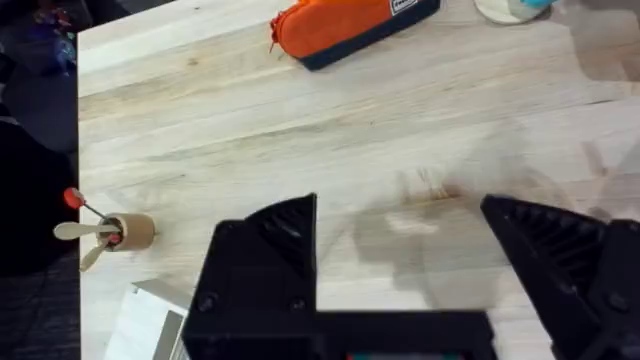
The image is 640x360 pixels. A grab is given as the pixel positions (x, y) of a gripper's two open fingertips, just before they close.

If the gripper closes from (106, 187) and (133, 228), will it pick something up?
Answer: No

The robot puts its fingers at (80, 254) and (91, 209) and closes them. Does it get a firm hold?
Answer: Yes

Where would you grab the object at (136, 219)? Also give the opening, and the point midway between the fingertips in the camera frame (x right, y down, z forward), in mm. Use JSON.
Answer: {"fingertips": [[107, 207], [124, 254]], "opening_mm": 81, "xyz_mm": [-310, 72, 560]}

